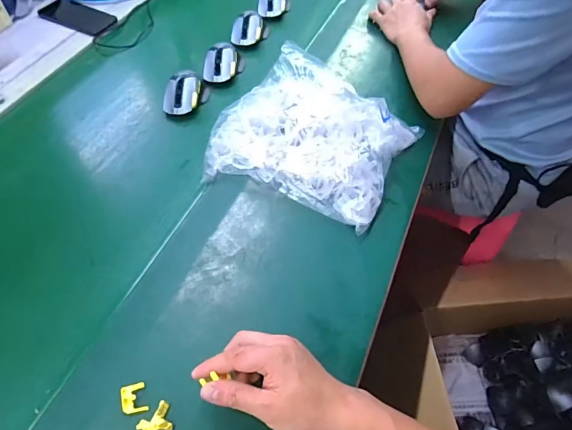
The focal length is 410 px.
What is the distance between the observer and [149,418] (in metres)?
0.424

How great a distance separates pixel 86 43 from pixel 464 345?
1076 millimetres

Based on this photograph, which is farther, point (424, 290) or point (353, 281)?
point (424, 290)

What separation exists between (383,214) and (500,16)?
0.307 metres

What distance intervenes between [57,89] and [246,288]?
520mm

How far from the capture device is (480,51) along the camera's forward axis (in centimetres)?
58.4

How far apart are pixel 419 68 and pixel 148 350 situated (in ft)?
2.013

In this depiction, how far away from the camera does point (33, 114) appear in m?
0.691

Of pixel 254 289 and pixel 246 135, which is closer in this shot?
pixel 254 289

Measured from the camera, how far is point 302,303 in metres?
0.541

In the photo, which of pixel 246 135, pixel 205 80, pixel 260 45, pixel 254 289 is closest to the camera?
pixel 254 289

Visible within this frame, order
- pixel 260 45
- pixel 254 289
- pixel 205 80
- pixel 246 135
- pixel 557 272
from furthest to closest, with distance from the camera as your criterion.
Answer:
pixel 557 272 → pixel 260 45 → pixel 205 80 → pixel 246 135 → pixel 254 289

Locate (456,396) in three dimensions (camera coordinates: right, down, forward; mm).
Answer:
(393, 420, 941)

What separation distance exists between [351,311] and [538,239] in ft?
3.746

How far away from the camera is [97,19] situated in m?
0.842

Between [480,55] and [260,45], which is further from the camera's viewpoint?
[260,45]

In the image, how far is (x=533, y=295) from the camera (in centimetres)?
99.1

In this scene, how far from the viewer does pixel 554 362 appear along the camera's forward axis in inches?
36.30

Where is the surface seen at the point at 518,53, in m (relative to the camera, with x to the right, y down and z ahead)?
(0.322, -0.224, 0.569)

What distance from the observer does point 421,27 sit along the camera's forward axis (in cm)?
77.7

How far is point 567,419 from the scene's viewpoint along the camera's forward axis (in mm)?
862

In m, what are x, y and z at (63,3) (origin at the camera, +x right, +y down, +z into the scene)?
(-0.471, -0.446, 0.864)

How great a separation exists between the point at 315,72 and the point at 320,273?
38.4 cm
